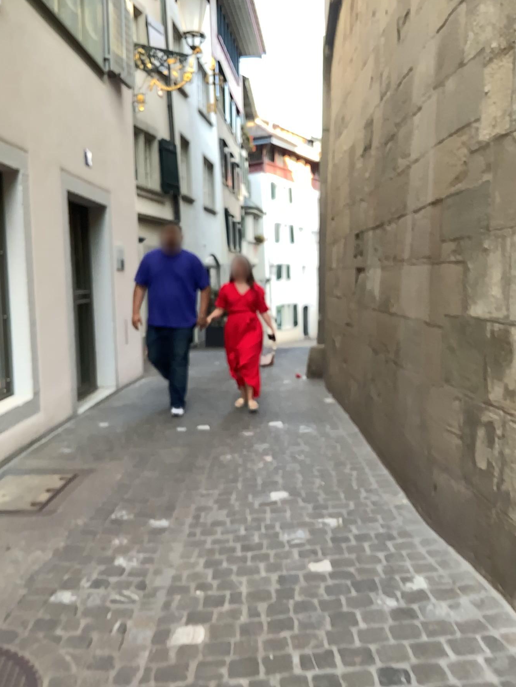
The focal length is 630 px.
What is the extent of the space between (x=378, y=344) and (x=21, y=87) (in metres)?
3.25

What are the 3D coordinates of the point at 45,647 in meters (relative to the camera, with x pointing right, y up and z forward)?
(-0.74, -1.06, 2.22)

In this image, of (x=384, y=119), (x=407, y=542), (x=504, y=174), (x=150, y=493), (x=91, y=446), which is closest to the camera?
(x=504, y=174)

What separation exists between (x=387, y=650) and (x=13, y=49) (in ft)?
14.9

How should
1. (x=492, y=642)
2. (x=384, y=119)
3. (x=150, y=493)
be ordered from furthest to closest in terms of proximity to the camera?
(x=384, y=119), (x=150, y=493), (x=492, y=642)

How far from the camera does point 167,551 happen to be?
2.93 metres

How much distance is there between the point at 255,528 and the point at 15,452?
86.6 inches

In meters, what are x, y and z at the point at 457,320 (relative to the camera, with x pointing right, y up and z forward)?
(0.88, 0.10, 2.78)

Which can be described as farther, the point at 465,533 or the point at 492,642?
the point at 465,533

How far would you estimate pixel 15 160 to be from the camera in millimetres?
4543

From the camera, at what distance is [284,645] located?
84.2 inches

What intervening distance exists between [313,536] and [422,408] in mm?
872

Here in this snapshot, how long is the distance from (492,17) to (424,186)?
93 centimetres

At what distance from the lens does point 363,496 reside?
3.53m

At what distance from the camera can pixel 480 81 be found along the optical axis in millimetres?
2506

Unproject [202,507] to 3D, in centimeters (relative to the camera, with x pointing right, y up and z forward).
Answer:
(-30, -90, 347)

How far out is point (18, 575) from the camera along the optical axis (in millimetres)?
2724

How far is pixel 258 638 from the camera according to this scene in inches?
86.1

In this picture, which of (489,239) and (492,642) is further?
(489,239)

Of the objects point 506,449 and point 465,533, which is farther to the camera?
point 465,533

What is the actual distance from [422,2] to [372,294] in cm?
195

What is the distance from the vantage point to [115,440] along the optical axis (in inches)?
194

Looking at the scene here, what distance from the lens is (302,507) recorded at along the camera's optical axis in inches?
134
